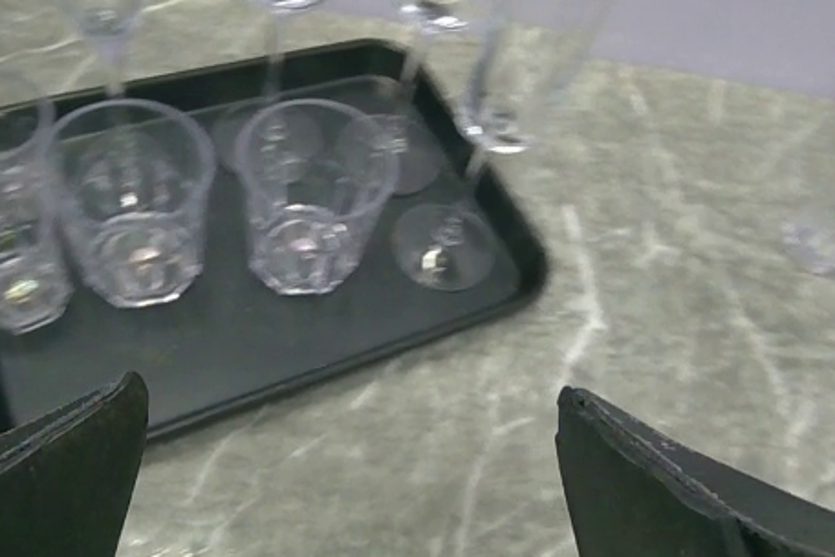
<question>If you had to move the short faceted tumbler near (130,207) by hand to line it up with the gripper, which sideways direction in the image would you move it?</question>
<answer>right</answer>
<question>Moving left or right — which one takes the gripper away from the tray near (231,347)?</question>
<answer>right</answer>
<question>In the wrist camera image, which vertical direction is the tray near (231,347) from the short faceted tumbler? Reply with down or up.</question>
<answer>down</answer>
